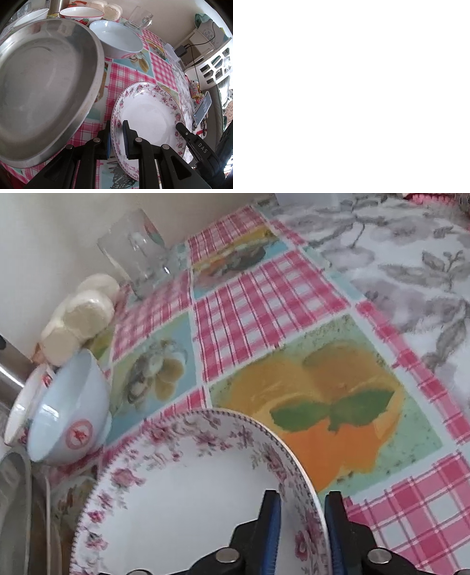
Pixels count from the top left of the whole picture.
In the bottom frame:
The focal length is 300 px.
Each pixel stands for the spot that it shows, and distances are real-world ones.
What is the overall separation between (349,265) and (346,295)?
45 mm

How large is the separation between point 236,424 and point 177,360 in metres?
0.136

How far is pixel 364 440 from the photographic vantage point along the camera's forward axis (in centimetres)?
13.8

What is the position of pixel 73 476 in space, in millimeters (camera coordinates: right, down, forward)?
(-171, 85, 264)

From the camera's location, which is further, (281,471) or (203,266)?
(203,266)

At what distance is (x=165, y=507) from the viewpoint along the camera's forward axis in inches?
6.84

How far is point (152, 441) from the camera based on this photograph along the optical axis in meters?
0.184

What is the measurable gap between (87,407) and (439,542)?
24.8 centimetres

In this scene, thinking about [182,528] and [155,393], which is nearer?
[182,528]

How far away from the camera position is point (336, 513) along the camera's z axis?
0.088 metres

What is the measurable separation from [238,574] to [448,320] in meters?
0.185

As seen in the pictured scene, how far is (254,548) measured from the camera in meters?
0.079

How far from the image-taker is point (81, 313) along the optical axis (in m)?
0.403

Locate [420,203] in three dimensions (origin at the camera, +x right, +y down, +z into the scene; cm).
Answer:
(20.1, -22.9, 25.6)

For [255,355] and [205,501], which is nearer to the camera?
[205,501]

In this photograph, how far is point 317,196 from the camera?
33.9 centimetres

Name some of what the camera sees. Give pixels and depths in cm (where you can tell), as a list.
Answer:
- pale blue bowl (71,414): 20.6 cm
- glass mug (139,250)

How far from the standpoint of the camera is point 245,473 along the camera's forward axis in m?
0.145
